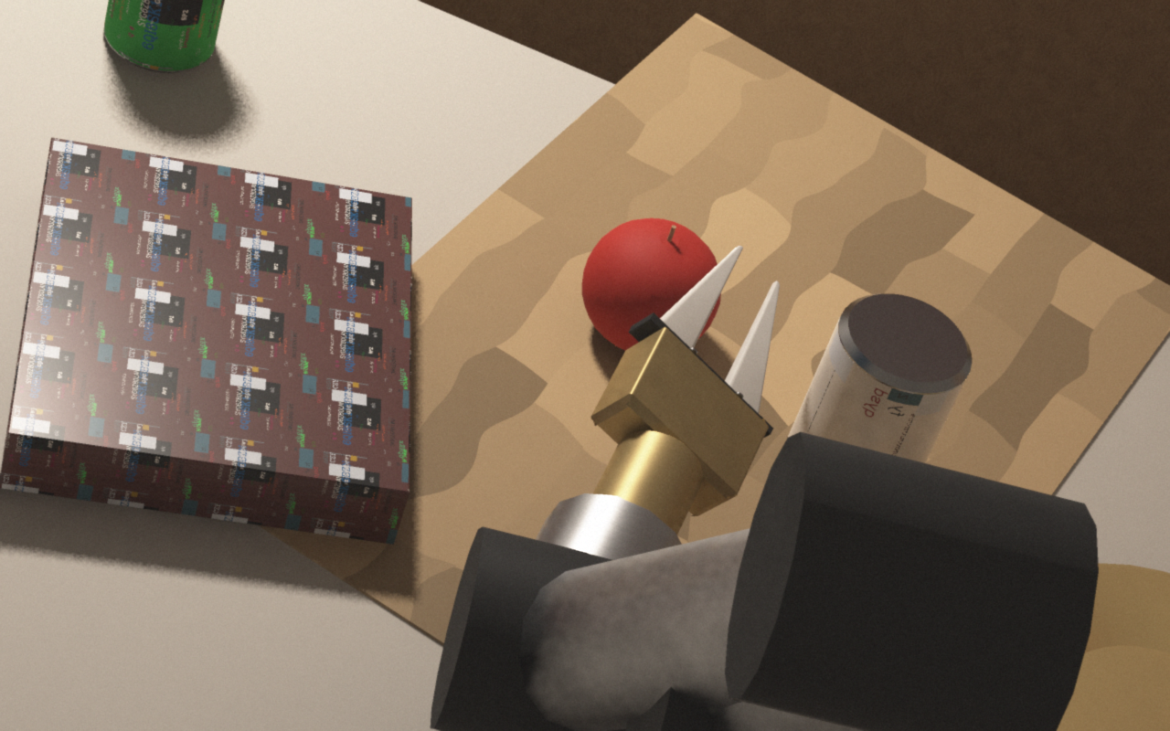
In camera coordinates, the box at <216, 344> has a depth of 1.49 m.
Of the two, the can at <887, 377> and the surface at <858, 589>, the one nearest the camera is the surface at <858, 589>.
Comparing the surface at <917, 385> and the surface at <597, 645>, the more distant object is the surface at <917, 385>.
